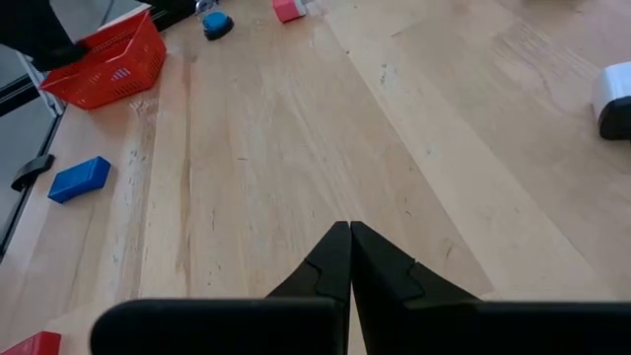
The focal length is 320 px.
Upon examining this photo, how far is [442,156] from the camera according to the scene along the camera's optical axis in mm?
225

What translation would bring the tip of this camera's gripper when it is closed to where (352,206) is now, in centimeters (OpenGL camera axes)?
(1.5, 0.0, -11.8)

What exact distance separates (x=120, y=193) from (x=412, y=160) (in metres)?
0.293

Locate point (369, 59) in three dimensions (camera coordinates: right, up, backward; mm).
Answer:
(52, 117, -311)

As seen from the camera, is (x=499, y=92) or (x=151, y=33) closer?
(x=499, y=92)

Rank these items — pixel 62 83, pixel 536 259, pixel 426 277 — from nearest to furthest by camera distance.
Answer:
1. pixel 426 277
2. pixel 536 259
3. pixel 62 83

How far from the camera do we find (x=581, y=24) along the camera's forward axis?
24.7 cm

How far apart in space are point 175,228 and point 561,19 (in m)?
0.365

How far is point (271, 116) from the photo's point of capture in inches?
12.41

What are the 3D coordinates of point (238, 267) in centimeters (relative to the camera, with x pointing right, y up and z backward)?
(-5.7, -6.4, -23.2)

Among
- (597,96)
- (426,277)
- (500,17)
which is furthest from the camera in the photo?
(500,17)

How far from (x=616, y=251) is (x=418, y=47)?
0.217 m

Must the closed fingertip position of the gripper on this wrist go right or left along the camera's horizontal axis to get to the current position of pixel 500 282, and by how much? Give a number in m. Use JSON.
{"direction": "right", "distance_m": 0.088}

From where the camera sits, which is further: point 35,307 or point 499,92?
point 35,307

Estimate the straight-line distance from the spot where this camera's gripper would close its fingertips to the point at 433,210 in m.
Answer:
0.116

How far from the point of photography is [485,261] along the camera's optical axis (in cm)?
17.8

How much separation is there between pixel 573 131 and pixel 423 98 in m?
0.103

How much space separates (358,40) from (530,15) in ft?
0.504

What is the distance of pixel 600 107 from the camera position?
0.607 ft

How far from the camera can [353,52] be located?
0.327m

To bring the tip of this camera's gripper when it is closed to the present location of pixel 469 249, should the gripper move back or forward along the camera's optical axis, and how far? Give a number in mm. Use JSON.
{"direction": "forward", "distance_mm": 76}

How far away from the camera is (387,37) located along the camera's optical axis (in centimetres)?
32.1

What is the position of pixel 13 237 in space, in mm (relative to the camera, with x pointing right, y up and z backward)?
(-342, -64, -357)

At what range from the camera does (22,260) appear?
0.327 metres

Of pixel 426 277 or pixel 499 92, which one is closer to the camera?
pixel 426 277

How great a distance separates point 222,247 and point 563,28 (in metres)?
0.319

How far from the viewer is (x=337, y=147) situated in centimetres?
26.3
